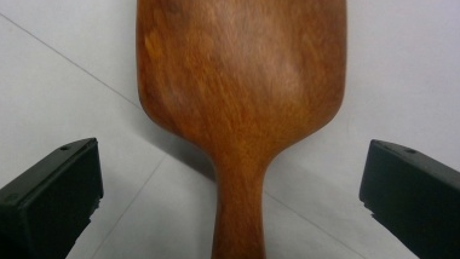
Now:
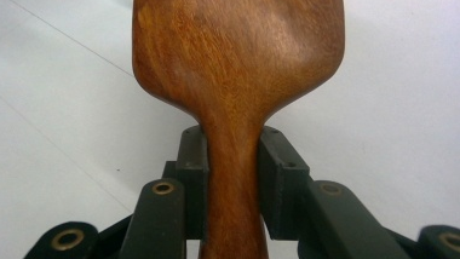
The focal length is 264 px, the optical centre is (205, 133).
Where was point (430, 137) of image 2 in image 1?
[442, 108]
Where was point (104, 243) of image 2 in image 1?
on the gripper
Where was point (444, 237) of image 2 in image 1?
on the gripper
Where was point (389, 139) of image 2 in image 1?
[384, 113]
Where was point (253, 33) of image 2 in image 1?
moved
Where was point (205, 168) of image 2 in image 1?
on the gripper
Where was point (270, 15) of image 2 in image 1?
moved
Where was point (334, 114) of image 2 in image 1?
hidden
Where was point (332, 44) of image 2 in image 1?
moved
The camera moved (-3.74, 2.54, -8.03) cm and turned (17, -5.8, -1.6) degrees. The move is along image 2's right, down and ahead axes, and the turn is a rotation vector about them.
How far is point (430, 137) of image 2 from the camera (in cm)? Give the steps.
Same point in image 1: (442, 108)
Lens distortion: small
Without the rotation = (442, 108) rotated by (-17, 5.8, 1.6) degrees = (501, 197)
Disparity in x = 501 - 430 = 71 px
Pixels from centre = 501 - 205 = 296 px
Depth = (focal length · move right - pixels from centre · move ahead) / disparity = (264 · (-3.74) - 296 · (-8.03)) / 71 = (-987.36 - (-2376.88)) / 71 = 1389.52 / 71 = 19.6 cm
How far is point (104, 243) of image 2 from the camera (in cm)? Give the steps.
Same point in image 1: it moves with the camera, so can't triangulate
Depth by eye ≈ 6.4 cm
